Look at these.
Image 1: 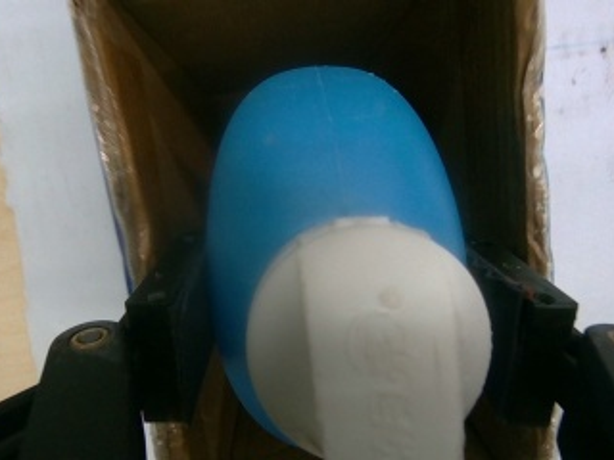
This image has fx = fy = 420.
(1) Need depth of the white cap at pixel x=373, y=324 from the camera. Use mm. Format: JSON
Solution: {"answer_mm": 56}
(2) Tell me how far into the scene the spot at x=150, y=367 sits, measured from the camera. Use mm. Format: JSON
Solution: {"answer_mm": 70}
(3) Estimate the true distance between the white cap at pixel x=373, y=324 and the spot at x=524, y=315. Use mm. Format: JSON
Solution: {"answer_mm": 33}
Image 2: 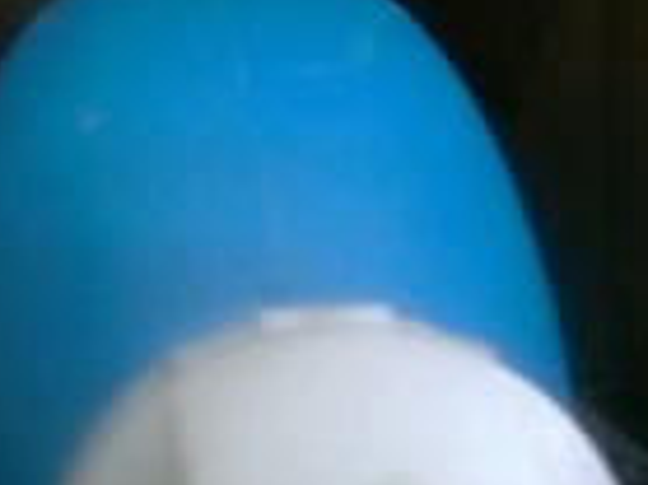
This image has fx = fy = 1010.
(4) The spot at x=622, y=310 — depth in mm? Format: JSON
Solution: {"answer_mm": 105}
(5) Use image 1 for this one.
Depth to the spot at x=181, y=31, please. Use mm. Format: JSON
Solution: {"answer_mm": 130}
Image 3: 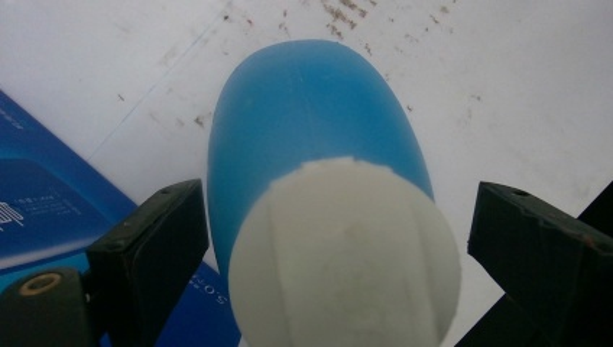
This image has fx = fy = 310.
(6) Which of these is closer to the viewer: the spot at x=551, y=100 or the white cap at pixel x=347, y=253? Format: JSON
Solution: {"answer": "white cap at pixel x=347, y=253"}
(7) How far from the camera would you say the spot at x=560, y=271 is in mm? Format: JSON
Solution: {"answer_mm": 66}
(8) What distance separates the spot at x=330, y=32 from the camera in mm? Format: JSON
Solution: {"answer_mm": 225}
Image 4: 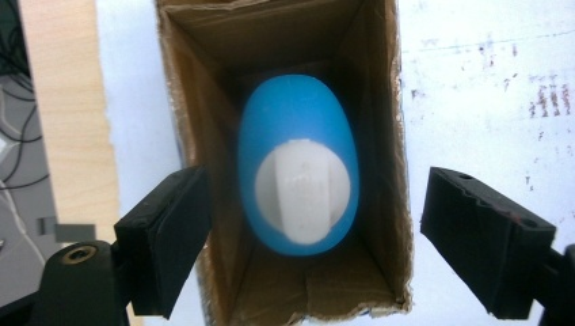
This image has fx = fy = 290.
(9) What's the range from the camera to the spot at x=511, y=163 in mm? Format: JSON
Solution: {"answer_mm": 289}
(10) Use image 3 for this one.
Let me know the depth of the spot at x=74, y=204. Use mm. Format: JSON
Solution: {"answer_mm": 172}
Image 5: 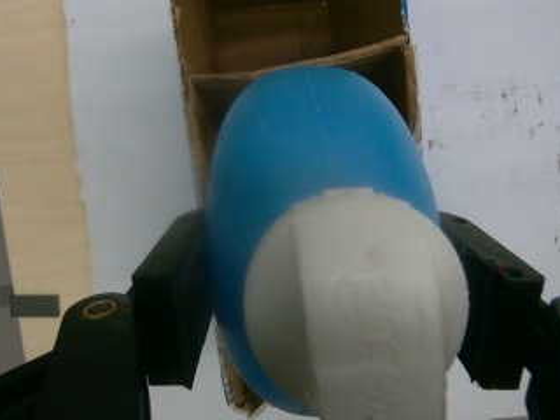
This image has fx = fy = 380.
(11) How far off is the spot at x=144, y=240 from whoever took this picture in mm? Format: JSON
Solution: {"answer_mm": 327}
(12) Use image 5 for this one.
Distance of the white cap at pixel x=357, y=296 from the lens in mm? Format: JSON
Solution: {"answer_mm": 53}
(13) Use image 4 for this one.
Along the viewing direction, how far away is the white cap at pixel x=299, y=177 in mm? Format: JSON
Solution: {"answer_mm": 98}
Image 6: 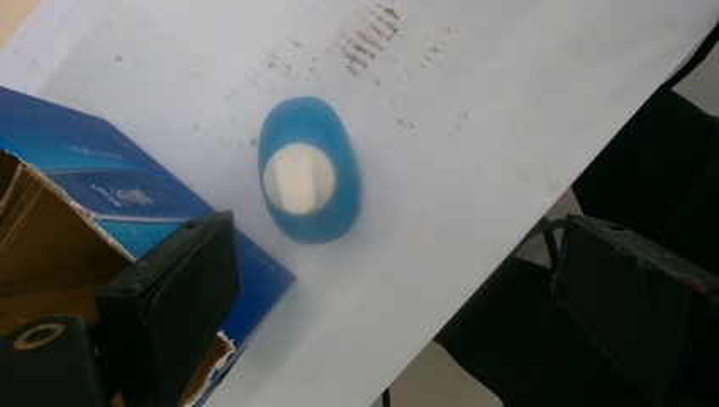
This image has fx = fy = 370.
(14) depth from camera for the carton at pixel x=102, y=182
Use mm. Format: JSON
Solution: {"answer_mm": 241}
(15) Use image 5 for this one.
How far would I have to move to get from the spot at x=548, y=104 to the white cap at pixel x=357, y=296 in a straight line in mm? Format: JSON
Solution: {"answer_mm": 368}
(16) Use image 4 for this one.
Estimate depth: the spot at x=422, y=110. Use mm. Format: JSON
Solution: {"answer_mm": 287}
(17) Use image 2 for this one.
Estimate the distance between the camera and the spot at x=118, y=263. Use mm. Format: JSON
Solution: {"answer_mm": 68}
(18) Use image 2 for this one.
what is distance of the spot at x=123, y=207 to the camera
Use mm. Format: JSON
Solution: {"answer_mm": 70}
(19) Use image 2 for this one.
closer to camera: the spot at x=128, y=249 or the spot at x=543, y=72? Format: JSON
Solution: {"answer": "spot at x=128, y=249"}
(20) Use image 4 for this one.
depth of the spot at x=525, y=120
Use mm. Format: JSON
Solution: {"answer_mm": 285}
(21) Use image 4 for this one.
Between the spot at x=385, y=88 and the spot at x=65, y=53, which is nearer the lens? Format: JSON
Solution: {"answer": "spot at x=385, y=88"}
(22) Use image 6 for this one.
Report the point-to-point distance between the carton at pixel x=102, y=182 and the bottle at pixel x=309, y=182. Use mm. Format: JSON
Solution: {"answer_mm": 168}
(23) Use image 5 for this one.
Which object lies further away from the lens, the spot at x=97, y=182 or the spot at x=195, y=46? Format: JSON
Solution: {"answer": "spot at x=97, y=182"}
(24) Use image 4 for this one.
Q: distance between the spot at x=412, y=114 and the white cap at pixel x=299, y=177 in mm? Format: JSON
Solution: {"answer_mm": 230}
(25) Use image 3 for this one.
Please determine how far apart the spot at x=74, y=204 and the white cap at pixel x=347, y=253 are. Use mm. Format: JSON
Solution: {"answer_mm": 190}
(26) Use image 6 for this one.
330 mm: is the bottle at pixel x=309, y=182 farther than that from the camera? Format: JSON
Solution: {"answer": false}
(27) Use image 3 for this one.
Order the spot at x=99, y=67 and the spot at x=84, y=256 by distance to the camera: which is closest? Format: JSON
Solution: {"answer": "spot at x=84, y=256"}
